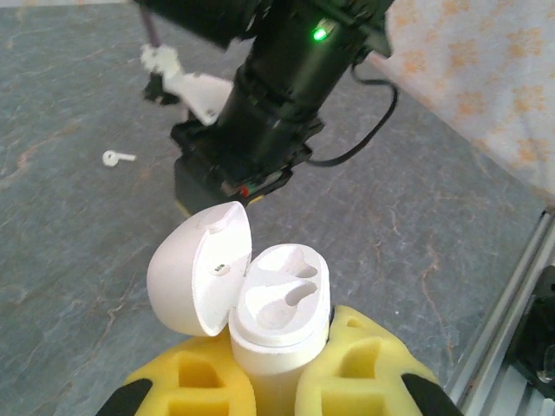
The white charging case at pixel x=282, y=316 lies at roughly 7.2 cm from the camera.
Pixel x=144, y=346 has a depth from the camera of 26.9 cm.
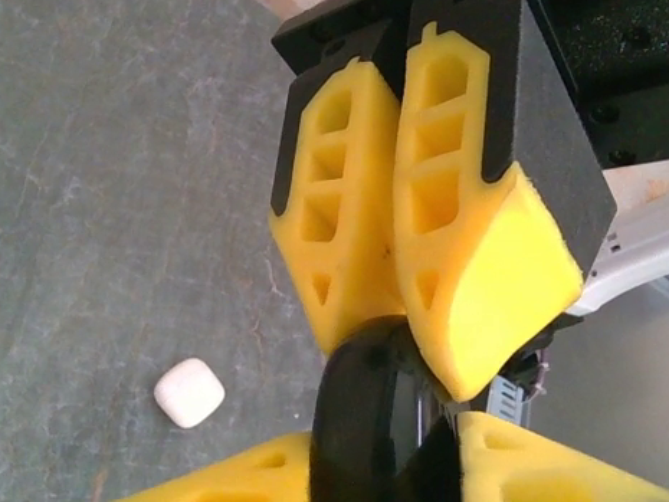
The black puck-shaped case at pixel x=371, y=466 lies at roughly 7.6 cm from the camera.
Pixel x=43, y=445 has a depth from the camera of 39.9 cm.
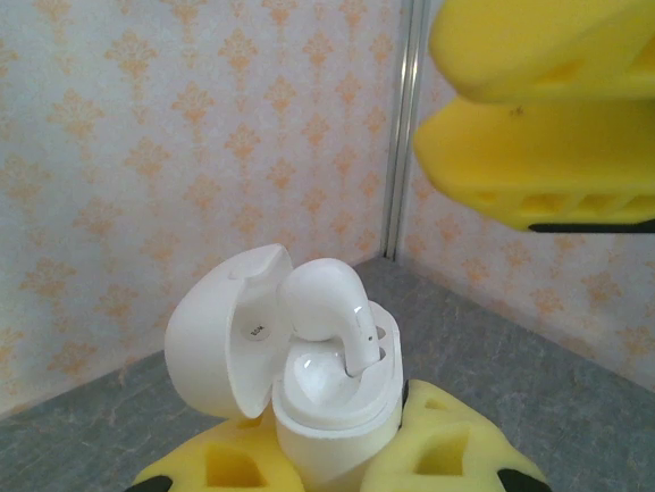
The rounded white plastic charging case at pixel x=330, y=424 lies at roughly 6.3 cm from the camera.
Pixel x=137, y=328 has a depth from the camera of 64.8 cm.
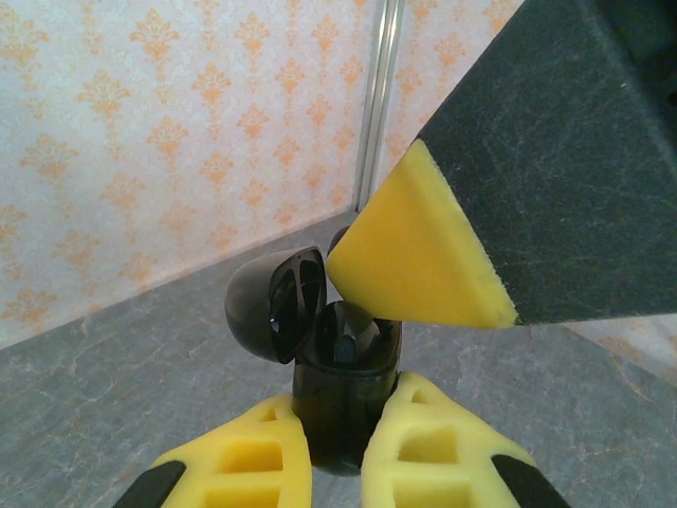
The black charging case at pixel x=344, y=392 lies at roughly 7.5 cm from the camera.
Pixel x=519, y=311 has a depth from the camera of 6.8 cm.
